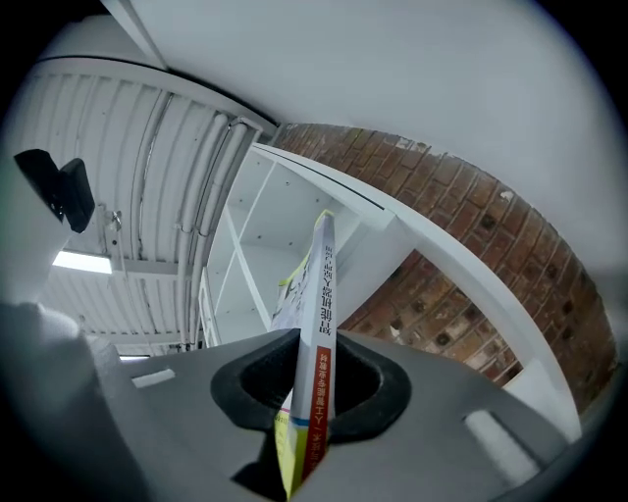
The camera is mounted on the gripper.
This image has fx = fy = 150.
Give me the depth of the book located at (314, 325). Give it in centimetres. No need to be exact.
Approx. 8 cm.
